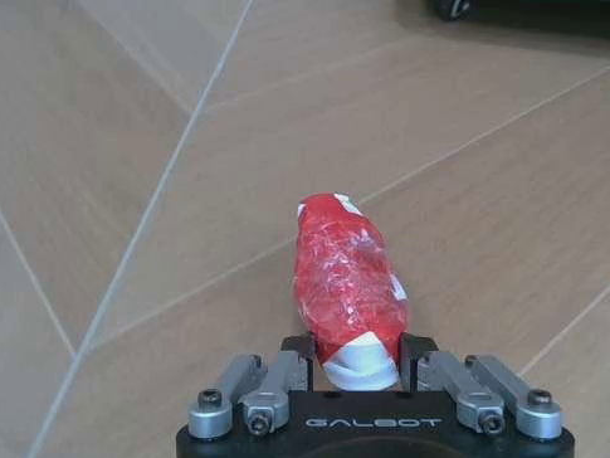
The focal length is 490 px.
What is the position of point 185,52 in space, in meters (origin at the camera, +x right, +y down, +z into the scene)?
(-0.099, -0.148, 0.418)

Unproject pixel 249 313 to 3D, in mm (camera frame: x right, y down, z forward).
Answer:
(-29, 45, 261)

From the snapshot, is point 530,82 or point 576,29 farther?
point 576,29

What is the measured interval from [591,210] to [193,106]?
0.955 feet

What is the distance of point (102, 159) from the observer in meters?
0.331

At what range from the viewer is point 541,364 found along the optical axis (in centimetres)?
24.7

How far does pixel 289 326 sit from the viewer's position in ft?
0.852

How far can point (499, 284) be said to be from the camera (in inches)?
10.94

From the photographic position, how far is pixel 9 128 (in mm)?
347

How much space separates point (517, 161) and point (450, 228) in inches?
3.54

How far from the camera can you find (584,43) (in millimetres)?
469

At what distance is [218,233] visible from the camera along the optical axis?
0.294 metres

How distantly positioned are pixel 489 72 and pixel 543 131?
8.3 cm

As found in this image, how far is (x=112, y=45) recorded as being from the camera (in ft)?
1.376

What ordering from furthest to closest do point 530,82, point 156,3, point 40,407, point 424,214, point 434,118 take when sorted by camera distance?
point 156,3
point 530,82
point 434,118
point 424,214
point 40,407

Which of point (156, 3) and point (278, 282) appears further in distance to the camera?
point (156, 3)

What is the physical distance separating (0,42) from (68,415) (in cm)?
33.6

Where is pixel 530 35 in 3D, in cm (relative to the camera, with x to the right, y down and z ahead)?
(22.1, -19.0, 47.2)

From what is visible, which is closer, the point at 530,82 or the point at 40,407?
the point at 40,407

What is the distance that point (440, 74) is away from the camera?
0.418 m

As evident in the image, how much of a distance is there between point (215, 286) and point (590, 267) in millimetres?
222

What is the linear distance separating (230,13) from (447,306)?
348 mm

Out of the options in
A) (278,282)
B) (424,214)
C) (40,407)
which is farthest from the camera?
(424,214)
